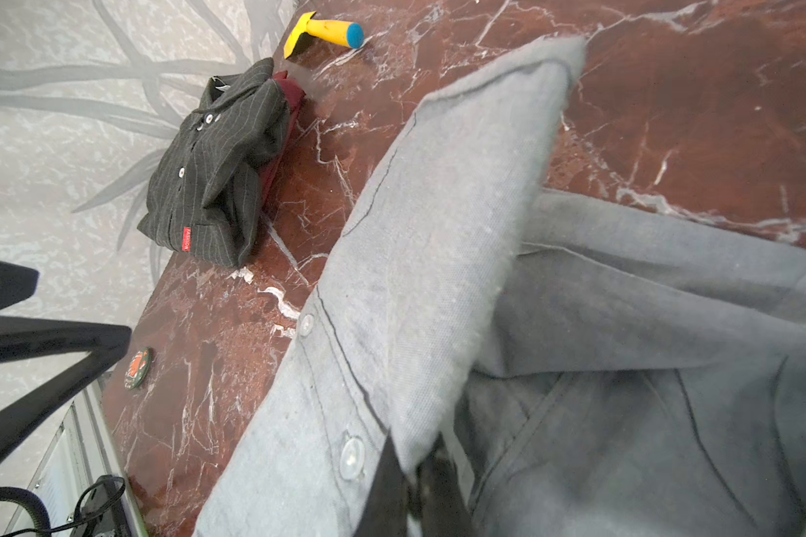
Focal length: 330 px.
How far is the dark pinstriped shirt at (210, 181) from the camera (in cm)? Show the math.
Physical span ≈ 21.1 cm
Opposite edges: (189, 252), (243, 72)
Apparent span = √((243 − 189)² + (252 − 72)²) = 188 px
Depth = focal length × physical span / apparent span = 330 × 21.1 / 188 = 37.0 cm
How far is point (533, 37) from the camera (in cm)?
26.0
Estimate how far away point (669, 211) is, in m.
0.169
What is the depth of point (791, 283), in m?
0.138
